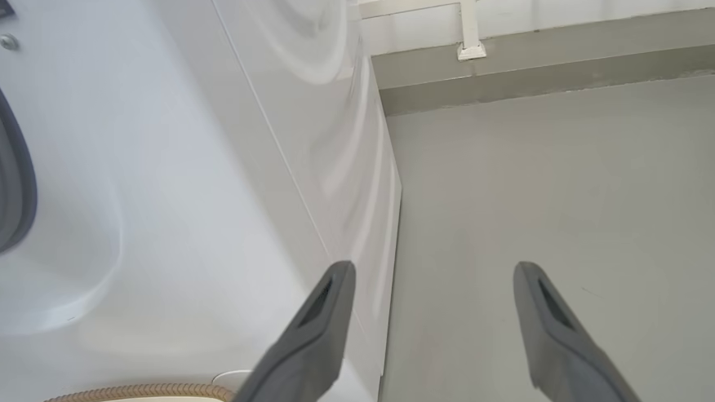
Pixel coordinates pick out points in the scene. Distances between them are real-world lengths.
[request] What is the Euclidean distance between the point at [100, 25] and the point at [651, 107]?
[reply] around 35.7 in
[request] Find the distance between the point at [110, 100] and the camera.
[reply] around 8.8 in
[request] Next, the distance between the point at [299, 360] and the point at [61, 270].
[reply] around 14.7 in
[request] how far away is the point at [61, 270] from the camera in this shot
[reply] around 14.3 in
